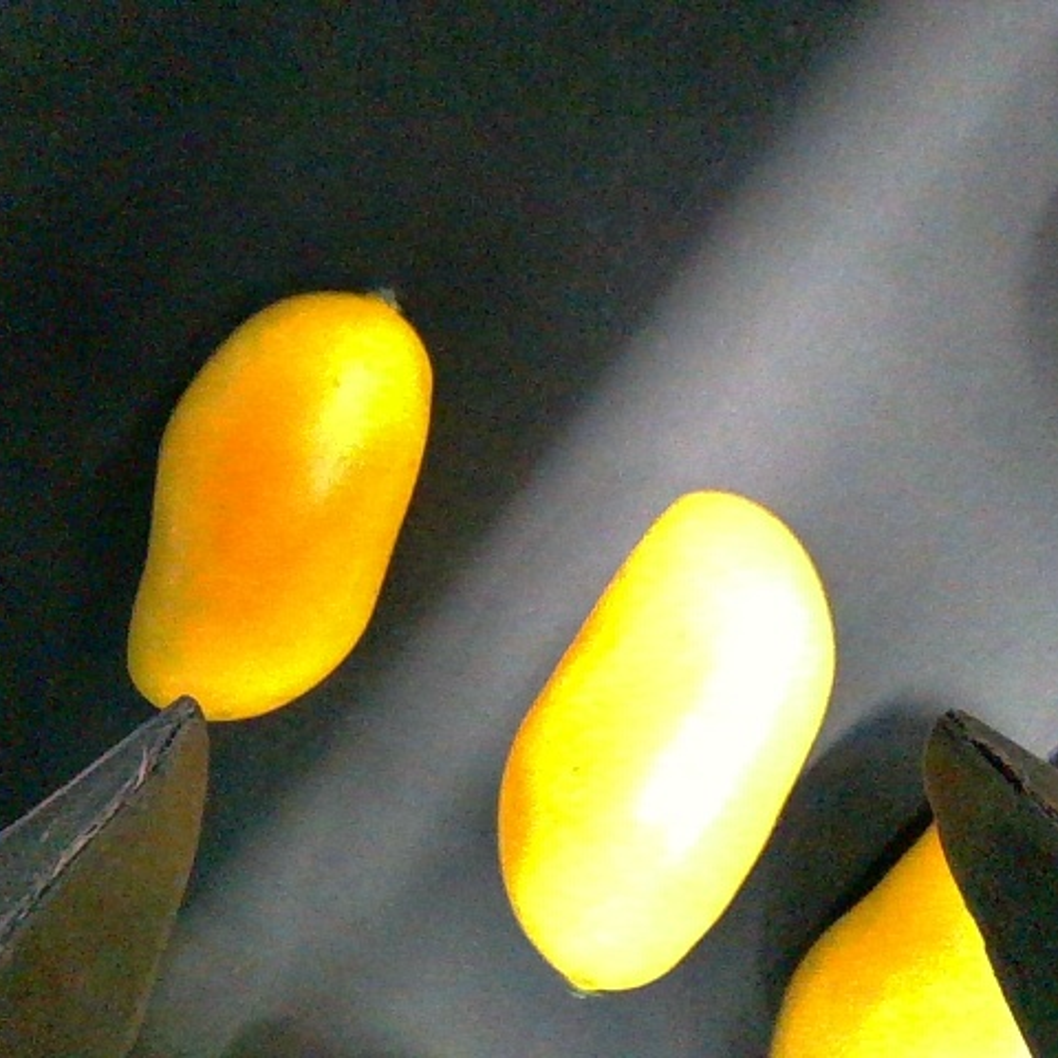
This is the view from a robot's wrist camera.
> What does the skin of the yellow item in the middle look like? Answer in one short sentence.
Its skin looks smooth and shiny, with a bright white glare on it.
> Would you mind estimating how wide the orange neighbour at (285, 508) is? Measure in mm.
Roughly 62 mm
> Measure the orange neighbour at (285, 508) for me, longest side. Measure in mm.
Roughly 110 mm
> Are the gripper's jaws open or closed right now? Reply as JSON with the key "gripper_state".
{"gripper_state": "open"}
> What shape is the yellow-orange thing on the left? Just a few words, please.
a rounded, slightly irregular oblong
